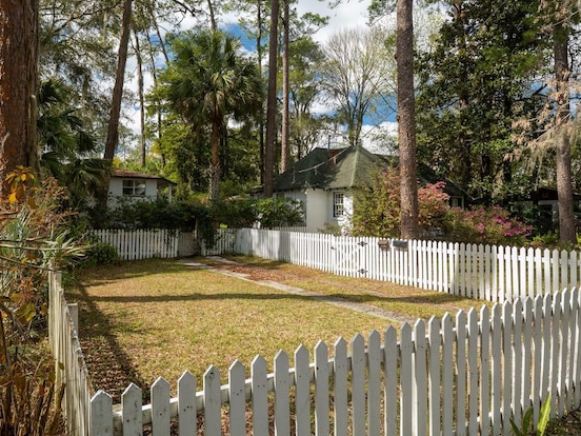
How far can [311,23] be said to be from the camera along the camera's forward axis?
3332cm

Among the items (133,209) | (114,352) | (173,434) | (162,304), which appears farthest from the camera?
(133,209)

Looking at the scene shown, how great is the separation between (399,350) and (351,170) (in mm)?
20744

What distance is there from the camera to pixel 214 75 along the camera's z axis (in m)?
20.1

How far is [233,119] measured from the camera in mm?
22171

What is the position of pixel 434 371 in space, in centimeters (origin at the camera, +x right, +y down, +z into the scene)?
(98, 105, 288)

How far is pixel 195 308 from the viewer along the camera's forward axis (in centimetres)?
762

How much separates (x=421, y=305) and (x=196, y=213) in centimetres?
1125

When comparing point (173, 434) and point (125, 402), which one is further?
point (173, 434)

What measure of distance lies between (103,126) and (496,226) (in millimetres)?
20819

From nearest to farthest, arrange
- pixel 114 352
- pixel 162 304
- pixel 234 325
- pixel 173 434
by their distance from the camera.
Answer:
pixel 173 434
pixel 114 352
pixel 234 325
pixel 162 304

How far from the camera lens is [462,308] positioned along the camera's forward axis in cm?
787

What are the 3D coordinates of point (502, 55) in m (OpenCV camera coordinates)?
(8.71, -6.68, 17.15)

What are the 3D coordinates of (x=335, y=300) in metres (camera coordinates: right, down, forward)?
(0.89, 1.64, 8.41)

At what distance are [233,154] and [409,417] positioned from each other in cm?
3102

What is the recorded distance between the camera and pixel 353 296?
884 centimetres

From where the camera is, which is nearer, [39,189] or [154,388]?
[154,388]

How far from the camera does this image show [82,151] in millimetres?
14893

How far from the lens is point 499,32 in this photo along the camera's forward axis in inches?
699

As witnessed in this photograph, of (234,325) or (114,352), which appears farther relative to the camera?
(234,325)

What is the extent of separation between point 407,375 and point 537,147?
1040 cm

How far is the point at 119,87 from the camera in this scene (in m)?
16.9

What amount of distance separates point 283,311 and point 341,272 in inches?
197
